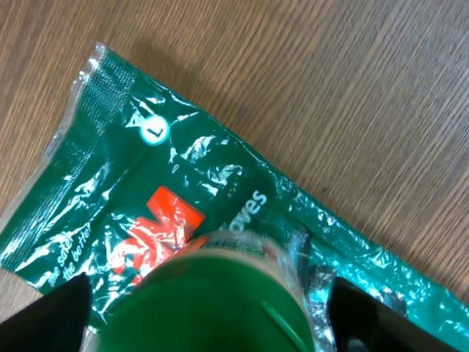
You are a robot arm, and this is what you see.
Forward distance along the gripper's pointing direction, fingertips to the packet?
80 millimetres
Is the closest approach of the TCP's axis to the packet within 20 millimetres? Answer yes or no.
no
